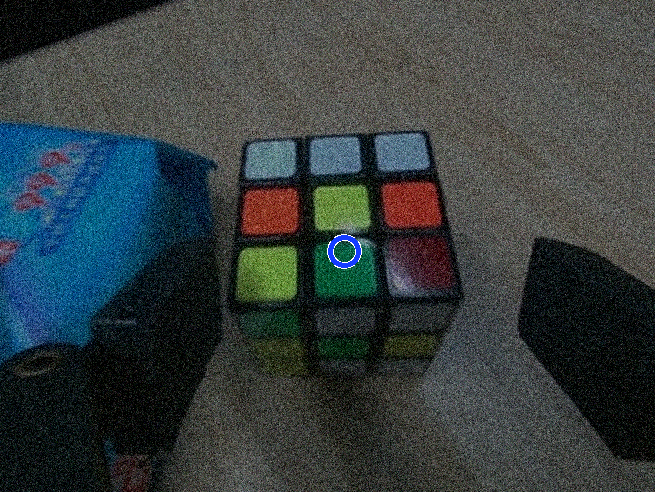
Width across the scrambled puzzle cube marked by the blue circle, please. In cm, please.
around 4.8 centimeters

